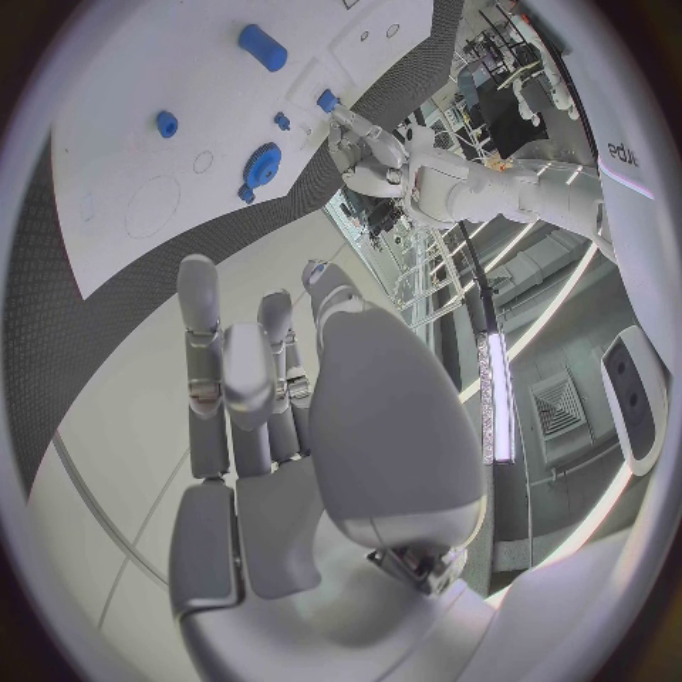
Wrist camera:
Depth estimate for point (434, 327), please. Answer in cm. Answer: It's 311.1cm away.
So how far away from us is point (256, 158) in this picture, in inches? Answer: Approximately 7.5in.
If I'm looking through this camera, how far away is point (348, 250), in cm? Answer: Approximately 125.5cm.
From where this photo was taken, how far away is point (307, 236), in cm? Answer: 105.3cm.
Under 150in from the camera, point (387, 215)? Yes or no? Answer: Yes.
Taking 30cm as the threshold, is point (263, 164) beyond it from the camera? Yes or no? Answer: No.
